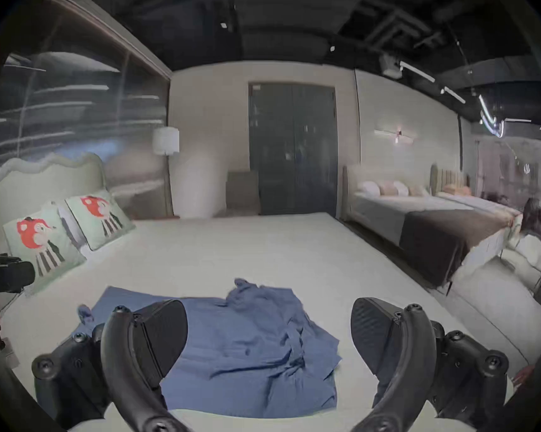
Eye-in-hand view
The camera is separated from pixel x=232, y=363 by 25.5 centimeters.
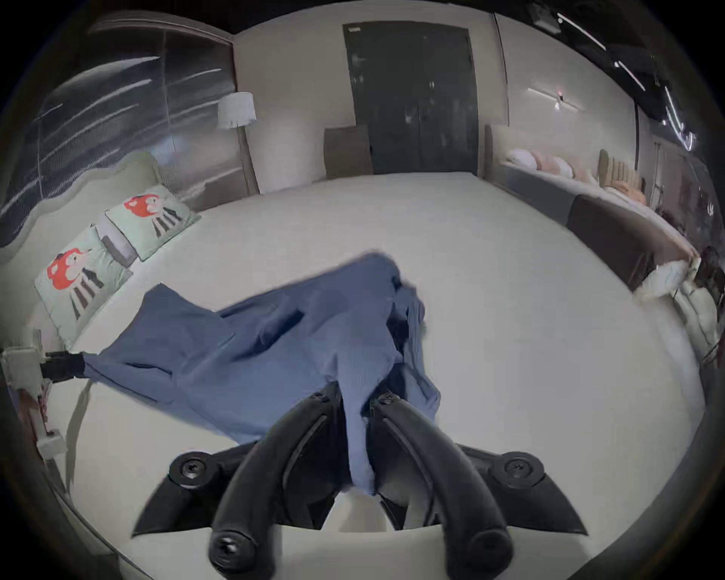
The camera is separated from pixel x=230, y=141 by 172.7 centimeters.
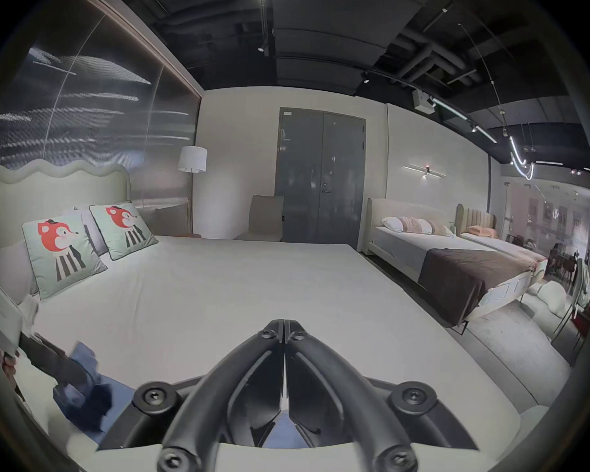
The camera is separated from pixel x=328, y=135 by 268.9 centimeters.
